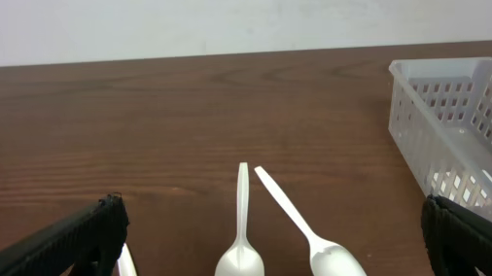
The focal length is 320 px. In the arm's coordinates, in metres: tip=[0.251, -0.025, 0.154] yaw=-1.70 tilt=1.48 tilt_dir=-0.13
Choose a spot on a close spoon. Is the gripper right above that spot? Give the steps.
Close spoon: at (332, 260)
Spot straight below the gripper: below the picture
Gap right in the picture ≈ 0.048 m
Gap up in the picture ≈ 0.082 m
Picture right, in the arm's axes = (cos(yaw), sin(yaw)) = (cos(-1.70), sin(-1.70)) = (-0.129, -0.992)
Picture up, in the arm's axes = (-sin(yaw), cos(yaw)) = (0.992, -0.129)
Move = gap right × picture right + gap up × picture up = 0.048 × (-0.129, -0.992) + 0.082 × (0.992, -0.129) = (0.075, -0.058) m
Target = tip + move = (0.251, -0.025) + (0.075, -0.058) = (0.326, -0.083) m
Distance to move = √(0.075² + (-0.058)²) = 0.095 m
Lined up (within 0.02 m)? 0.095 ≥ 0.02, so no
